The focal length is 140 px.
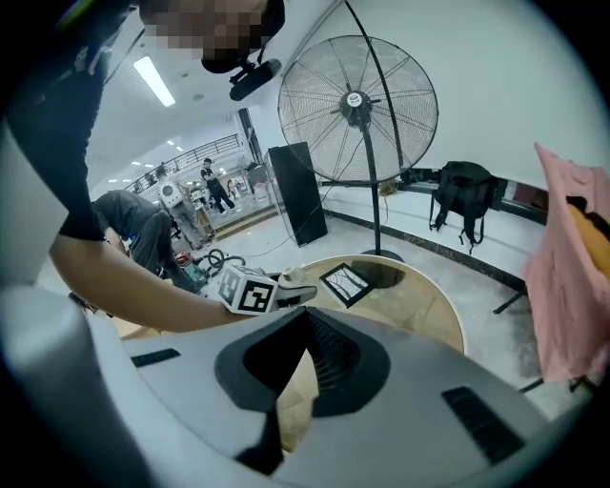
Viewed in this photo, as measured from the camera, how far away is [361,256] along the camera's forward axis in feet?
1.72

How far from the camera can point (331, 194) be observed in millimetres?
2069

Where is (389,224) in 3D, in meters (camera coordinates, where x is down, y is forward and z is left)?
(-0.126, 1.350, -0.826)

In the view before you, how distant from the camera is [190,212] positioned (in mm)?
2242

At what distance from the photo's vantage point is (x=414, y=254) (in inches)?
41.71

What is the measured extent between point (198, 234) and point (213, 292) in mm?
1701

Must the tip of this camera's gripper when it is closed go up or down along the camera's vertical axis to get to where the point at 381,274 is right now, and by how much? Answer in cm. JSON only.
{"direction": "down", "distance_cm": 8.6}

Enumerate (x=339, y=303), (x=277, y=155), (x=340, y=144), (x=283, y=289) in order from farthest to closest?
(x=277, y=155)
(x=340, y=144)
(x=339, y=303)
(x=283, y=289)

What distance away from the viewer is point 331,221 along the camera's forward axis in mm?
2107

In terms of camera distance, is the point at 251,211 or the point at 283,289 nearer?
the point at 283,289

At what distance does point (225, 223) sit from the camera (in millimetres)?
3164

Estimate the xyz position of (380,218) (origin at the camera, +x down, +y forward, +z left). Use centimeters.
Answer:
(-19.1, 141.7, -76.5)

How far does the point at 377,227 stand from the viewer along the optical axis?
90.5 cm

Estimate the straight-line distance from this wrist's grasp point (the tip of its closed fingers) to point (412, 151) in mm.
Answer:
764

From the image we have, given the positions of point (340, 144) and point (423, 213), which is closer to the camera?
point (340, 144)

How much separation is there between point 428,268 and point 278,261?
141.7 centimetres

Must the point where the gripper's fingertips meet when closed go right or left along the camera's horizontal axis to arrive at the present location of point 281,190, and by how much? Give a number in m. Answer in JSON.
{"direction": "left", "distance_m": 0.256}

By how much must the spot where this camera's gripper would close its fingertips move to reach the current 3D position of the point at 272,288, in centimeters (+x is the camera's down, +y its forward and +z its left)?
(3.7, 13.4, 5.6)

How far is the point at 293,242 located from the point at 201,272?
1.24 meters

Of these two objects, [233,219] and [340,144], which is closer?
[340,144]

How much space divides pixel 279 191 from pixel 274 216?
1.79 metres

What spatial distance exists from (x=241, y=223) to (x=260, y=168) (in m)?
1.72

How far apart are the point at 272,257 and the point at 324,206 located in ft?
4.04

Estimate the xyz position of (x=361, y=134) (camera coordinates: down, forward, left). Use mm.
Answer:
(-534, 638, -281)

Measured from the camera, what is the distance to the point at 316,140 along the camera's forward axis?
0.72 m

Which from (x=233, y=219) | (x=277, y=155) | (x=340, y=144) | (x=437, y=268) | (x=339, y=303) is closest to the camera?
(x=339, y=303)

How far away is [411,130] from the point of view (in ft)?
1.51
